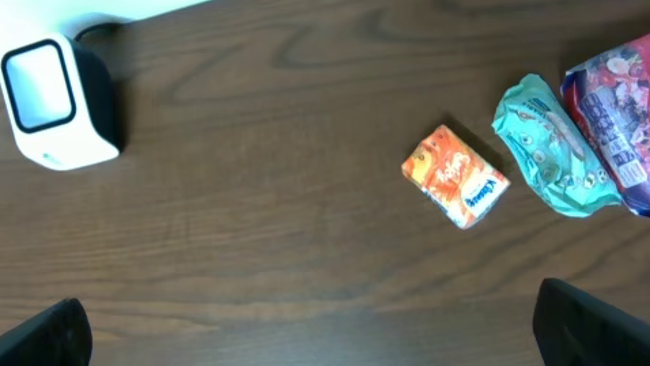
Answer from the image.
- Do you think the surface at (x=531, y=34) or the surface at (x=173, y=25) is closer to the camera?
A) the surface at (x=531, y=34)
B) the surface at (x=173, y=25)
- A
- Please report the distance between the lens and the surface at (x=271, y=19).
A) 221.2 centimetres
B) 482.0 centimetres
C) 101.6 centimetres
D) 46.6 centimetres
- D
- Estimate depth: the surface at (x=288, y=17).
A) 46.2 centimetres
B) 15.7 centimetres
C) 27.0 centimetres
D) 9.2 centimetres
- A
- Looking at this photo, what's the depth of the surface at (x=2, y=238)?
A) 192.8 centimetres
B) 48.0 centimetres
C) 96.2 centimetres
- B
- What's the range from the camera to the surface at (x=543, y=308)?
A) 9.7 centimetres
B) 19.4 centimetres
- A
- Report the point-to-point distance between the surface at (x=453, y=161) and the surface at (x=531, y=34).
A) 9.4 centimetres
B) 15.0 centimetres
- B
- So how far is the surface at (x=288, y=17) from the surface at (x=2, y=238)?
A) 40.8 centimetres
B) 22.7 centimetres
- A
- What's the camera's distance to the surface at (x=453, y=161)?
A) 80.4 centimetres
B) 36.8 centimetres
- B
